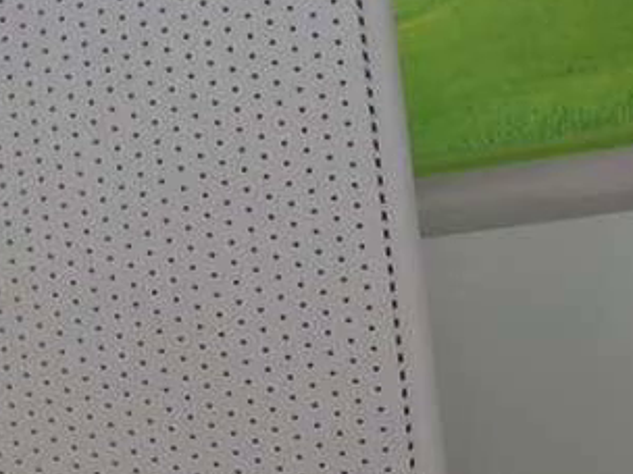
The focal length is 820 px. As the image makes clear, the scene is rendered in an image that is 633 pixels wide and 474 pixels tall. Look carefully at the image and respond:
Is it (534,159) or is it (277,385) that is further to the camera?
(534,159)

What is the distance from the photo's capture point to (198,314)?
654mm

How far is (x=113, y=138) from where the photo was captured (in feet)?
2.200

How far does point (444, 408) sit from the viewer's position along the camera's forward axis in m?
1.138

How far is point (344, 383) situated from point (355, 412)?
0.024 metres

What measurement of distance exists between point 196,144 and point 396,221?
0.171 metres

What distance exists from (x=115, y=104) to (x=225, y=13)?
0.377ft

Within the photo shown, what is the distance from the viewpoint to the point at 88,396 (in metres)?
0.659

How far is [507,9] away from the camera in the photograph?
1.158 metres

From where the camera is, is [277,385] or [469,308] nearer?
[277,385]

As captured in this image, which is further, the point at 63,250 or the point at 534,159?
the point at 534,159

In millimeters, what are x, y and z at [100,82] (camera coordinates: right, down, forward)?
(-176, -125, 675)

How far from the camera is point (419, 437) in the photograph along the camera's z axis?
0.643 metres

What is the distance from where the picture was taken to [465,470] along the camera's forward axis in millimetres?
1124

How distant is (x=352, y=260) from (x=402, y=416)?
0.422 ft

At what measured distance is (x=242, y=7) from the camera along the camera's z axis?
2.187ft

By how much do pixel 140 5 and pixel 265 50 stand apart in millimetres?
111

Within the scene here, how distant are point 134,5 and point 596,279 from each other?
2.403ft

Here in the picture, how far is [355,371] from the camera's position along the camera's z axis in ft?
2.103

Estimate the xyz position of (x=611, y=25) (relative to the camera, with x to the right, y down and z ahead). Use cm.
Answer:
(38.8, -27.6, 113.9)

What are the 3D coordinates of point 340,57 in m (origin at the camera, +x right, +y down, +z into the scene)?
(0.018, -0.138, 0.657)
